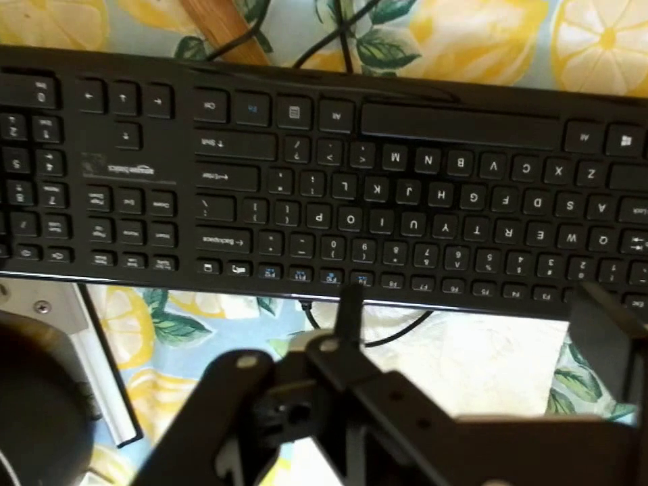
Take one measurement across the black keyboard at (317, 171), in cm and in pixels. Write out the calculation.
Actual size ≈ 13.3 cm
Endpoints: (307, 298), (325, 73)
Size in the image = √((325 - 307)² + (298 - 73)²) = 226 px
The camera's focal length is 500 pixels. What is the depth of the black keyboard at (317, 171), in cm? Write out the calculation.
Depth = focal length × actual size / size in the image = 500 × 13.3 / 226 = 29.4 cm
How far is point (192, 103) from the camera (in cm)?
27.5
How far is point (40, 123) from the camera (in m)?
0.278
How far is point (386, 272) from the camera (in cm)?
30.3
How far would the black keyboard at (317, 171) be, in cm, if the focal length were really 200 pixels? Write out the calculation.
Depth = focal length × actual size / size in the image = 200 × 13.3 / 226 = 11.8 cm
